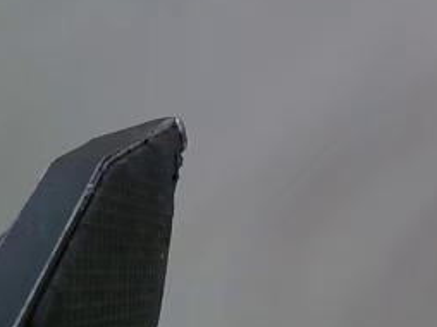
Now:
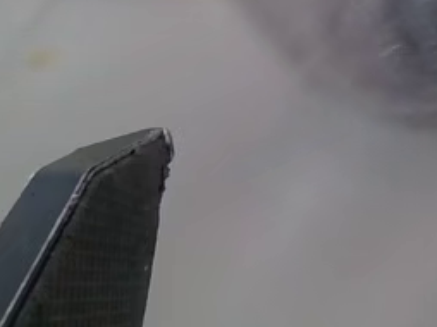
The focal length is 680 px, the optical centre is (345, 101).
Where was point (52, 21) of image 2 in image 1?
out of view
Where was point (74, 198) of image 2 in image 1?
on the gripper
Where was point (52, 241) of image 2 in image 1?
on the gripper
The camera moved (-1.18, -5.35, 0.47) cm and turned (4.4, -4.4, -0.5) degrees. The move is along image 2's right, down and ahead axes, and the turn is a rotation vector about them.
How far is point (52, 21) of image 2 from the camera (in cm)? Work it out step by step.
Same point in image 1: out of view, so can't triangulate
Depth by eye ≈ 31.7 cm
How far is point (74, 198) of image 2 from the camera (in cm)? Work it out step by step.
Same point in image 1: it moves with the camera, so can't triangulate
Depth by eye ≈ 7.0 cm
